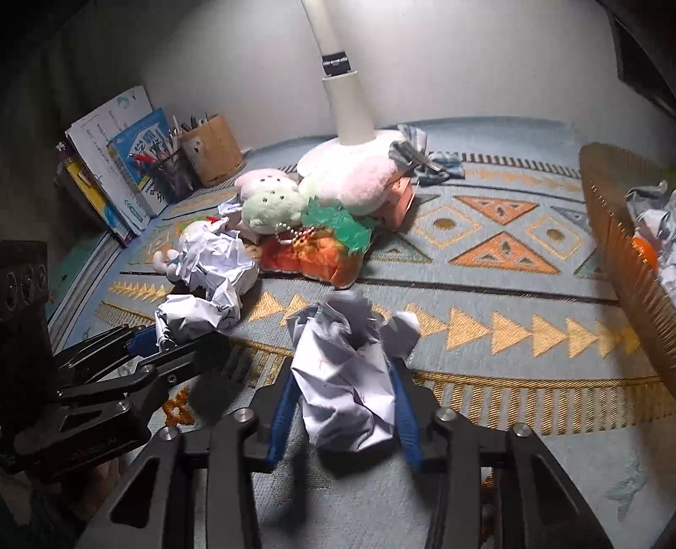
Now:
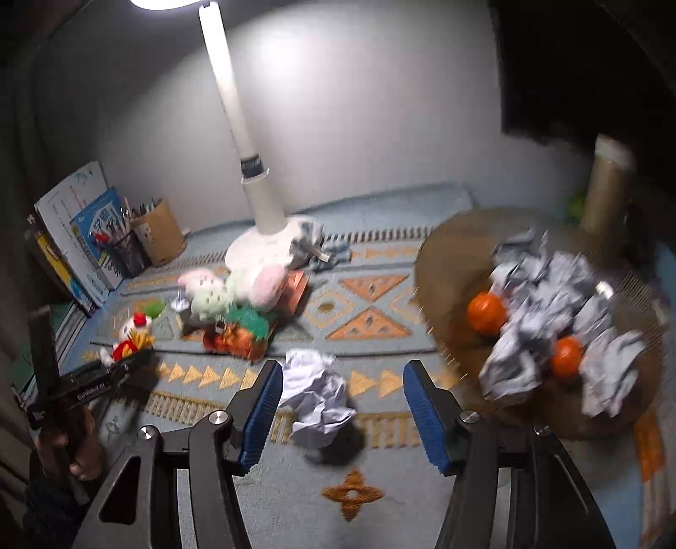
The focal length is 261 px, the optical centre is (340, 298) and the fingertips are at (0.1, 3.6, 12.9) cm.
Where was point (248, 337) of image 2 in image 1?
[335, 248]
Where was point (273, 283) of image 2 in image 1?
[380, 174]
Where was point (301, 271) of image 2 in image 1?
[405, 179]
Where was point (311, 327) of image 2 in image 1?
[426, 246]
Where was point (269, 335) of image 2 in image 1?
[367, 248]
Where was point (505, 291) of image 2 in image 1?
[656, 240]
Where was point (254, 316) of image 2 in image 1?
[348, 218]
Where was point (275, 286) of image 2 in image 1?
[383, 180]
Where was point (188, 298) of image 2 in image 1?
[241, 200]
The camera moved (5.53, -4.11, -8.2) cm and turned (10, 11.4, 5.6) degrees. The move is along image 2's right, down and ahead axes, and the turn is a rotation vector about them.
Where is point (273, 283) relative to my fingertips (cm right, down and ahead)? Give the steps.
Match in image 1: (380, 174)
Lens distortion: too large to triangulate
Depth by eye ≈ 26.4 cm
Right of the camera = (x − centre x) × depth ÷ focal length = (273 − 340) × 26.4 ÷ 261 = -6.8 cm
Down from the camera = (y − centre y) × depth ÷ focal length = (283 − 298) × 26.4 ÷ 261 = -1.5 cm
Offset = (right, down, depth) − fingertips = (-6.8, -1.5, 26.4) − (0.1, 3.6, 12.9) = (-6.9, -5.1, 13.5) cm
Is that point where the fingertips would close? no
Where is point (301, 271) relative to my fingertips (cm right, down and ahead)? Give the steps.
Match in image 1: (405, 179)
Lens distortion: too large to triangulate
Depth by eye ≈ 32.1 cm
Right of the camera = (x − centre x) × depth ÷ focal length = (301 − 340) × 32.1 ÷ 261 = -4.8 cm
Down from the camera = (y − centre y) × depth ÷ focal length = (271 − 298) × 32.1 ÷ 261 = -3.3 cm
Offset = (right, down, depth) − fingertips = (-4.8, -3.3, 32.1) − (0.1, 3.6, 12.9) = (-4.9, -6.9, 19.2) cm
Is that point where the fingertips would close? no
